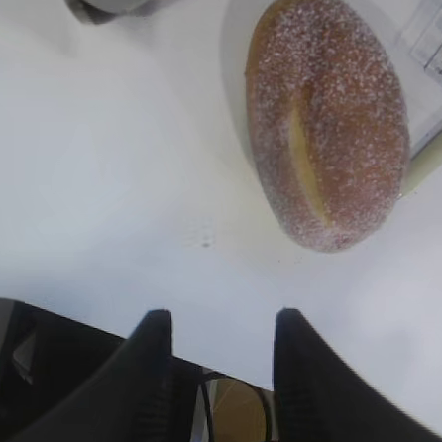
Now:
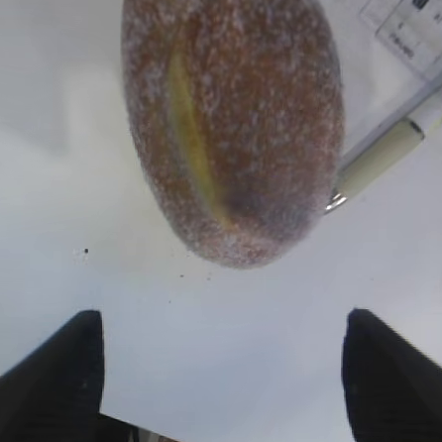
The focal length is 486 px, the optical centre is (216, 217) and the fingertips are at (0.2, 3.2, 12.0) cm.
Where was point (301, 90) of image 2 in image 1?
[383, 128]
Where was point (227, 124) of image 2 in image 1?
[333, 154]
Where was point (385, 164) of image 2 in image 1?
[433, 165]
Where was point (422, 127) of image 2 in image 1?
out of view
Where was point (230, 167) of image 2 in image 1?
[334, 183]
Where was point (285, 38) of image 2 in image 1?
[372, 94]
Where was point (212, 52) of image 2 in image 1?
[323, 107]
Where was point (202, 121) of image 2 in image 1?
[314, 152]
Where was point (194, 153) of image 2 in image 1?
[309, 174]
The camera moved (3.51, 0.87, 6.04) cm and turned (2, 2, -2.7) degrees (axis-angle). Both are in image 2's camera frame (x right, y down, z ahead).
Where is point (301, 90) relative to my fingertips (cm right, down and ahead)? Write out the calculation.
Same point in image 1: (383, 128)
Lens distortion: small
Corrected for the turn = (383, 128) rotated by (-2, -2, 2.7) degrees = (367, 154)
Disparity in x = 367 - 301 = 66 px
Pixels from centre = 367 - 216 = 151 px
Depth = (focal length * move right - pixels from centre * move ahead) / disparity = (486 * 3.51 - 151 * 6.04) / 66 = (1705.86 - 912.04) / 66 = 793.82 / 66 = 12.0 cm
Right of the camera = (x - centre x) * depth / focal length = (301 - 216) * 12.0 / 486 = 2.1 cm
Down from the camera = (y - centre y) * depth / focal length = (90 - 217) * 12.0 / 486 = -3.1 cm
Offset = (right, down, depth) - fingertips = (2.1, -3.1, 12.0) - (0.2, 3.2, 12.0) = (1.9, -6.3, 0.0) cm
If I closed now, would that point be between the fingertips? no
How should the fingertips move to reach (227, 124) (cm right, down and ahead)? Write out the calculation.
Same point in image 1: (333, 154)
Lens distortion: small
Corrected for the turn = (333, 154) rotated by (-2, -2, 2.7) degrees = (317, 177)
Disparity in x = 317 - 227 = 90 px
Pixels from centre = 317 - 216 = 101 px
Depth = (focal length * move right - pixels from centre * move ahead) / disparity = (486 * 3.51 - 101 * 6.04) / 90 = (1705.86 - 610.04) / 90 = 1095.82 / 90 = 12.2 cm
Right of the camera = (x - centre x) * depth / focal length = (227 - 216) * 12.2 / 486 = 0.3 cm
Down from the camera = (y - centre y) * depth / focal length = (124 - 217) * 12.2 / 486 = -2.3 cm
Offset = (right, down, depth) - fingertips = (0.3, -2.3, 12.2) - (0.2, 3.2, 12.0) = (0.1, -5.5, 0.2) cm
If I closed now, would that point be between the fingertips? no
